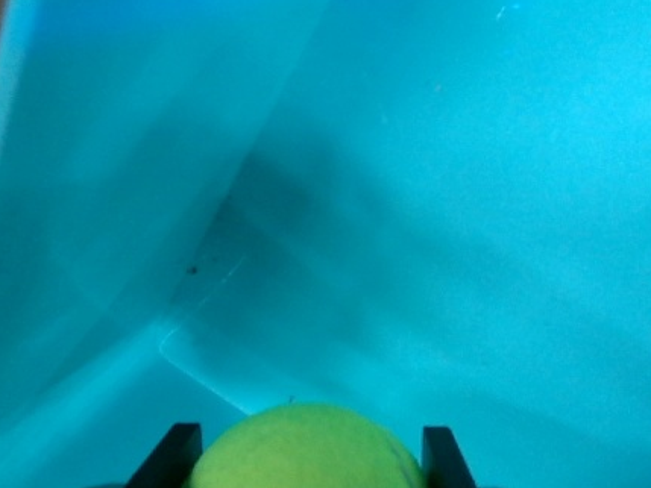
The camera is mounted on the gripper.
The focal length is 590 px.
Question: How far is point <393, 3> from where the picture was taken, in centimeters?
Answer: It's 15 cm away.

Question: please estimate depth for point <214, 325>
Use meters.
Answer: 0.22 m, roughly.

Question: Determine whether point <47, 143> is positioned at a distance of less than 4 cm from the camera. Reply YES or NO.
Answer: NO

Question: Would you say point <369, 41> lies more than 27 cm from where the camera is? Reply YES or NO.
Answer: NO

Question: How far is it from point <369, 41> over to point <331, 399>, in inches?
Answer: The distance is about 5 in.

